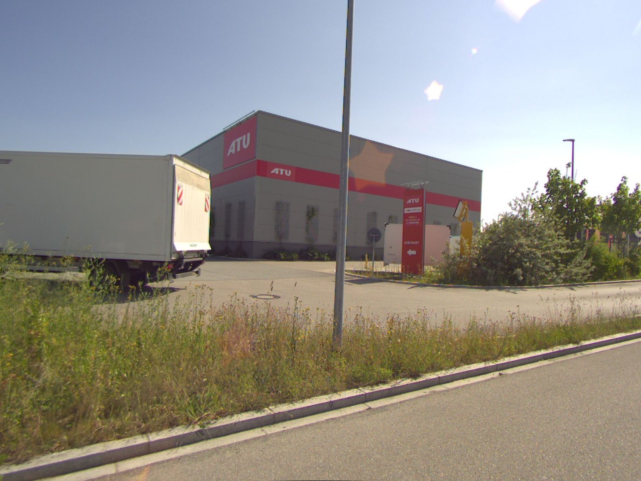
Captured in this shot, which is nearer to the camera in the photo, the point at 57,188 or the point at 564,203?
the point at 57,188

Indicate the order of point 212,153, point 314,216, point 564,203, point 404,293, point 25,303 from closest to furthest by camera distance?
point 25,303 → point 404,293 → point 564,203 → point 314,216 → point 212,153

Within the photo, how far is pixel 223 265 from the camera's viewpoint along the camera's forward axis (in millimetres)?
17670

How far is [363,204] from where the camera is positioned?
31.0 meters

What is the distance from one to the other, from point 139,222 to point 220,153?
22.3 metres

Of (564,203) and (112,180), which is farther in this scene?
(564,203)

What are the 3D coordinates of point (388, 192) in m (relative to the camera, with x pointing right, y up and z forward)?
(5.62, 3.82, 32.59)

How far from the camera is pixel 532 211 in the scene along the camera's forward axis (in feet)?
55.4

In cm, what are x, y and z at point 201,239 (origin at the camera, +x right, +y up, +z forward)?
(-316, 2, 1052)

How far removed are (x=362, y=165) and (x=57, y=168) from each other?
23935 millimetres

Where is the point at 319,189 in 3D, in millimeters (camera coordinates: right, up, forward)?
(-32, 3497, 28508)

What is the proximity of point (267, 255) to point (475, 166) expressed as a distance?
82.2 ft

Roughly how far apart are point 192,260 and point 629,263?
22616mm

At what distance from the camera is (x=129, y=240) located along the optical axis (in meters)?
9.04

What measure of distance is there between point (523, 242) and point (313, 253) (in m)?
15.0

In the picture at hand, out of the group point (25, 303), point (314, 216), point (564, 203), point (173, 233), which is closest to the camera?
point (25, 303)

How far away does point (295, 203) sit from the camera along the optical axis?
27.2m

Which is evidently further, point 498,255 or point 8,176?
point 498,255

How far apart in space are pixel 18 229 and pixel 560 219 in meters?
21.1

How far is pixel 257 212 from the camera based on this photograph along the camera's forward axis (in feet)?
84.2

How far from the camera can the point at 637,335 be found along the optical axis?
22.5 feet

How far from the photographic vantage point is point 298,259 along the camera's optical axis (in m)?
25.2

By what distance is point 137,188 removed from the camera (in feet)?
29.7
